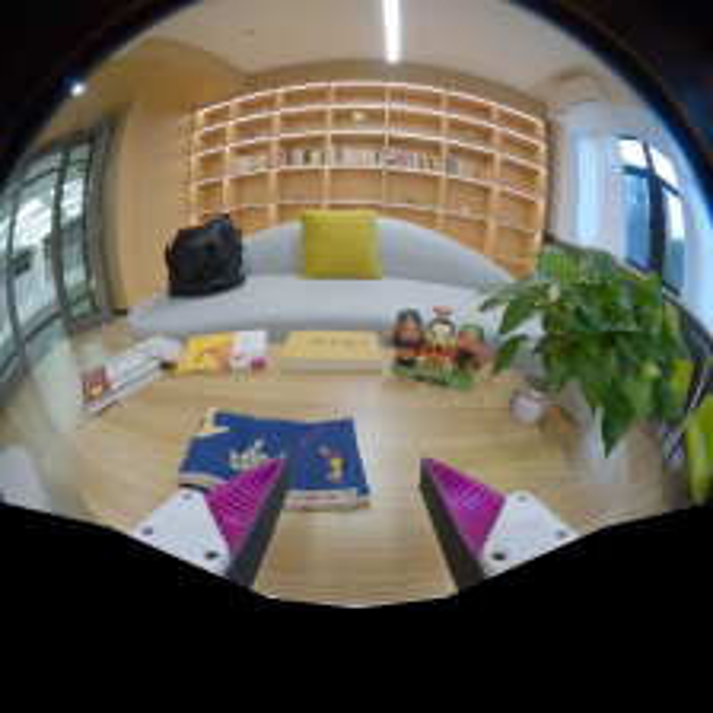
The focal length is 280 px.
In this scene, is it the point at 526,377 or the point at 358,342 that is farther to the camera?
the point at 358,342

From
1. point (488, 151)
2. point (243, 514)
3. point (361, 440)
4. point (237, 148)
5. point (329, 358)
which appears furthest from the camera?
point (237, 148)

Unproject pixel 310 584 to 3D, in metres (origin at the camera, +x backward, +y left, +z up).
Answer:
(-0.212, 0.049, -0.240)

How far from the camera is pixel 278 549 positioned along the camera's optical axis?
24.7 cm

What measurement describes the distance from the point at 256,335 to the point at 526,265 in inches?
126.14

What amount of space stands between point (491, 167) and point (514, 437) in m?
2.959

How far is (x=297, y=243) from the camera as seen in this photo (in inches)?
54.47

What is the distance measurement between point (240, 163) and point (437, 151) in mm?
2132

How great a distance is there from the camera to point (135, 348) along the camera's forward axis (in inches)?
20.16

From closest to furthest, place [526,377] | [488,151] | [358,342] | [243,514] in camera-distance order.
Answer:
[243,514], [526,377], [358,342], [488,151]

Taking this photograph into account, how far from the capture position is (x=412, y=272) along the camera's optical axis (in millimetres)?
1458

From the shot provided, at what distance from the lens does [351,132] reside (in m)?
2.016

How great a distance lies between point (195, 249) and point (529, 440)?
1.248 m

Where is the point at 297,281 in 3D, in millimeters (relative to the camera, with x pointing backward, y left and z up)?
(-1287, 285, 354)

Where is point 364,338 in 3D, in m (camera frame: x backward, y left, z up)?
(-0.637, -0.017, 0.038)

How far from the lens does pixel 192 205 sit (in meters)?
2.416

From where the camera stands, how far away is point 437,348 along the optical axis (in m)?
0.534

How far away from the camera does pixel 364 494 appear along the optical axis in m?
0.314

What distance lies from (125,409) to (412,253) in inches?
57.13

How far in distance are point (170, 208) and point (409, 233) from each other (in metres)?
2.521

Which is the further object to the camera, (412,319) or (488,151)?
(488,151)

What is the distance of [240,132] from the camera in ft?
6.934

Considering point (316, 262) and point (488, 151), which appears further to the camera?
point (488, 151)
